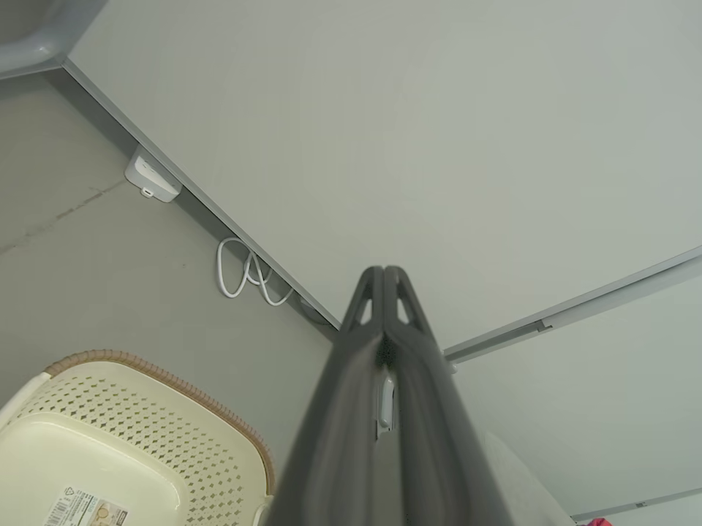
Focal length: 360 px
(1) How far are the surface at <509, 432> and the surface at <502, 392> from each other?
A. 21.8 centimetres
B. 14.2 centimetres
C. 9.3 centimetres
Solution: A
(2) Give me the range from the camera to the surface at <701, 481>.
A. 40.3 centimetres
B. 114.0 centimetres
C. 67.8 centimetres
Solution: B
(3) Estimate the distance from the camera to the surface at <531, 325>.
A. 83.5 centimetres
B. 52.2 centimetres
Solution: A
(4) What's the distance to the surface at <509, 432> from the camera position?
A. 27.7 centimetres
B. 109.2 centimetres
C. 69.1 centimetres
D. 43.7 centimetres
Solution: B
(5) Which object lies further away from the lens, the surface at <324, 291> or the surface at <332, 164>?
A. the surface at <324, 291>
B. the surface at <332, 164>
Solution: A
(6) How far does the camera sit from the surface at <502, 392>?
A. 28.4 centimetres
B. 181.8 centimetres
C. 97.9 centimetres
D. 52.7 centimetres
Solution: C
